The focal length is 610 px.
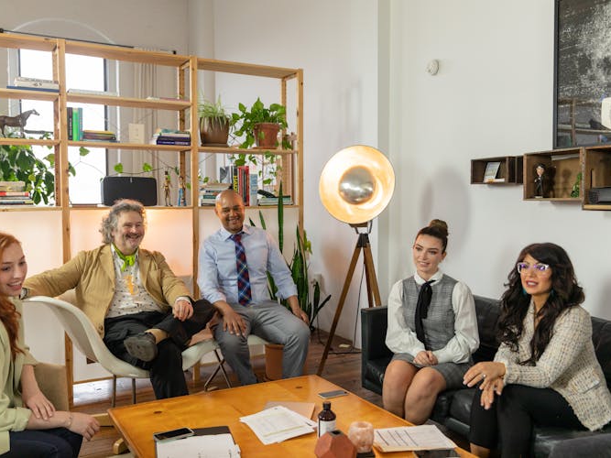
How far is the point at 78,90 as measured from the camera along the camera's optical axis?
12.6ft

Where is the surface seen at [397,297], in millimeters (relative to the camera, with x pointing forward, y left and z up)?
(3213, -481, -358)

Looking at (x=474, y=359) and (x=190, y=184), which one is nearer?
(x=474, y=359)

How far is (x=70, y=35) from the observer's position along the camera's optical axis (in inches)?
291

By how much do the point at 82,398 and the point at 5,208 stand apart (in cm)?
125

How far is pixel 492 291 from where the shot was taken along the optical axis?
396cm

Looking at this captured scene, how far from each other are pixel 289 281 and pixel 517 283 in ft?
5.44

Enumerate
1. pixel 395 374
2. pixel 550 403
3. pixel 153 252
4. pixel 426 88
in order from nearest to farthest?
1. pixel 550 403
2. pixel 395 374
3. pixel 153 252
4. pixel 426 88

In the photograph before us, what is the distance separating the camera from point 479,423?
2527mm

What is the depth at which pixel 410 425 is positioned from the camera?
2312 mm

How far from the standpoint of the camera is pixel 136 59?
13.6ft

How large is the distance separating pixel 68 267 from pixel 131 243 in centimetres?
37

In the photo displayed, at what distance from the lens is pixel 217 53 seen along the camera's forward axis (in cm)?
782

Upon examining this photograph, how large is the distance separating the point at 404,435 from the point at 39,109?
22.1 feet

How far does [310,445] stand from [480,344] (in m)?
1.59

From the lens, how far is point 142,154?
7748mm

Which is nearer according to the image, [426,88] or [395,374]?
[395,374]

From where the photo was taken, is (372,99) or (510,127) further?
(372,99)

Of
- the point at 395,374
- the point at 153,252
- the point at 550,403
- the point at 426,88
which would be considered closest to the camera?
the point at 550,403

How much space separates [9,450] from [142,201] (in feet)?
7.94

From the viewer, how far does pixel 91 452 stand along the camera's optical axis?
9.95 feet

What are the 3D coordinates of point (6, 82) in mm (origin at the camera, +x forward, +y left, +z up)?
(7046, 3438, 1682)

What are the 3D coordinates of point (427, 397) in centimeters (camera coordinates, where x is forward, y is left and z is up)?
(285, -57, -78)
